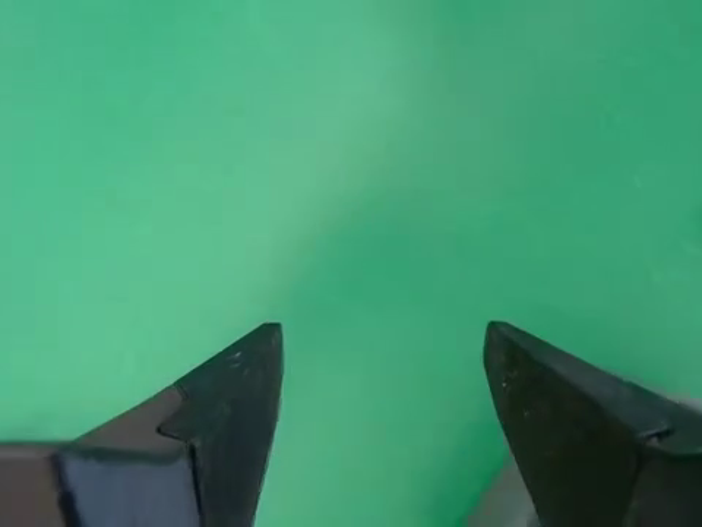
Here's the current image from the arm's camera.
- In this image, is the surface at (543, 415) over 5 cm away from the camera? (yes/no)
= Yes.
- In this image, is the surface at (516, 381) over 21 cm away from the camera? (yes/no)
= No.
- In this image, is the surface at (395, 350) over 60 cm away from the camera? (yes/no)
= No.
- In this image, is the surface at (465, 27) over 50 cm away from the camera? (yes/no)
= No.
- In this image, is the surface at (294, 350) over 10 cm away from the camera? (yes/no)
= Yes.
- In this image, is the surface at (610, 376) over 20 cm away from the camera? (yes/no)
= No.
